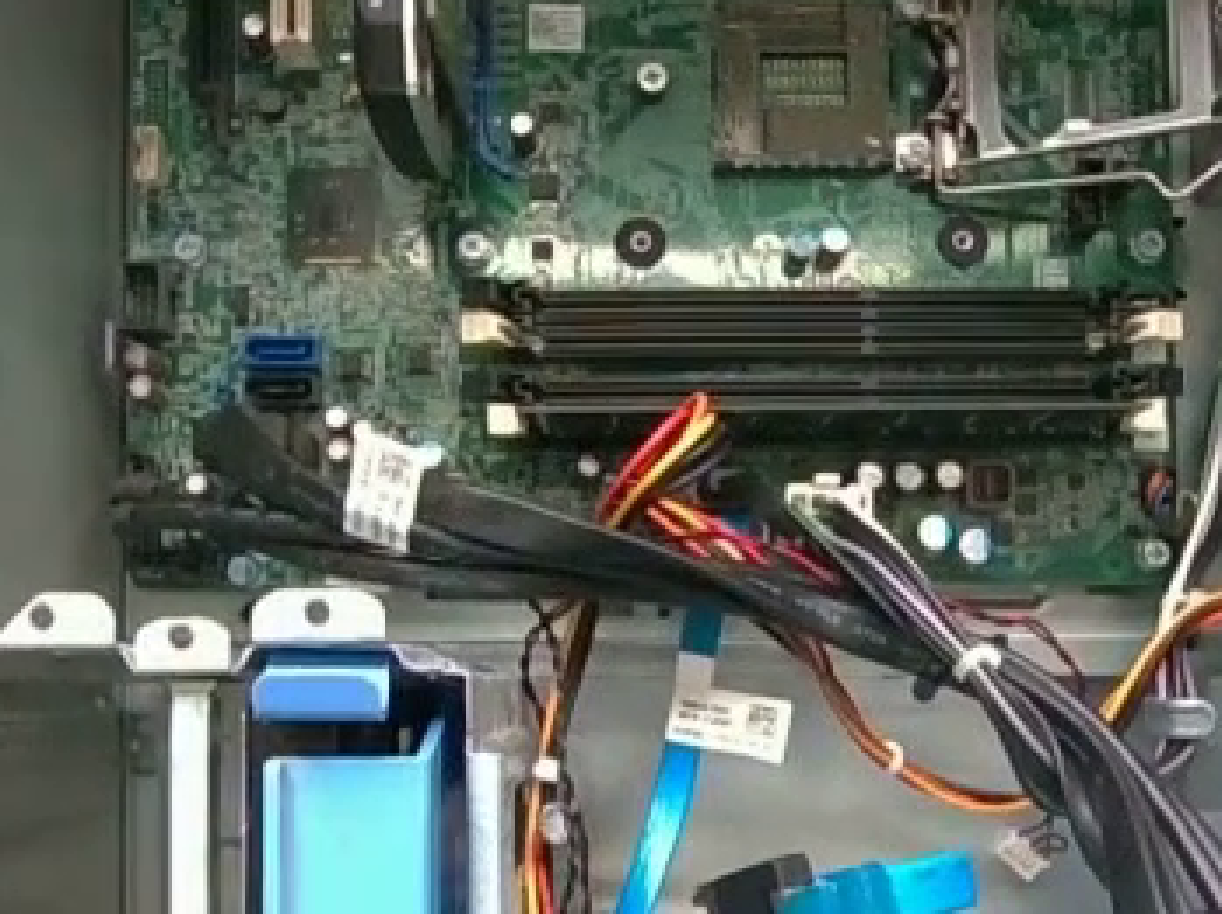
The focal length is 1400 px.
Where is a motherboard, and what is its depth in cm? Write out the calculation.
Location: (554, 117)
Opposite edges: (131, 160), (1174, 201)
Apparent size = sqrt((1174 - 131)^2 + (201 - 160)^2) = 1044 px
True size: about 24.3 cm
Distance = focal length * true size / apparent size = 1400 * 24.3 / 1044 = 32.6 cm
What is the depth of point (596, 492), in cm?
32.4
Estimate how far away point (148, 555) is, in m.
0.315
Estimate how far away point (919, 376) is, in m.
0.315
